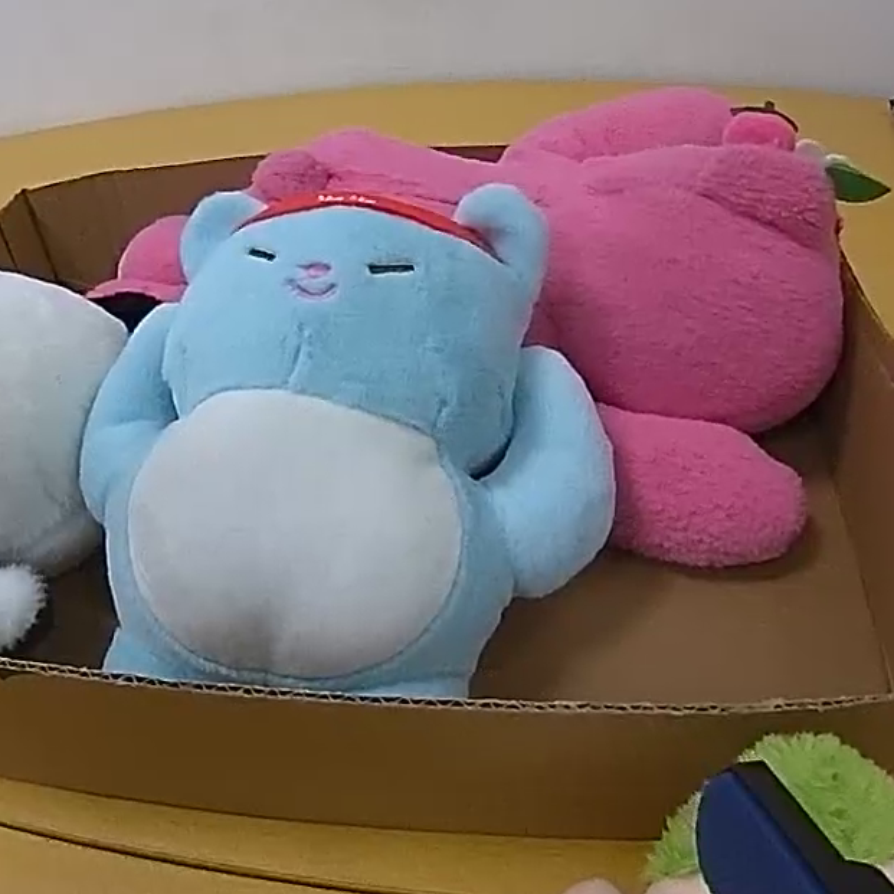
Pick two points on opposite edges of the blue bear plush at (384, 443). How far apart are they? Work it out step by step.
True size: about 17.2 cm
Opposite edges: (81, 454), (604, 436)
Size in the image = sqrt((604 - 81)^2 + (454 - 436)^2) = 523 px
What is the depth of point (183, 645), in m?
0.249
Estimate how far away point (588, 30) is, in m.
0.738
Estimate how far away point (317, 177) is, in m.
0.349
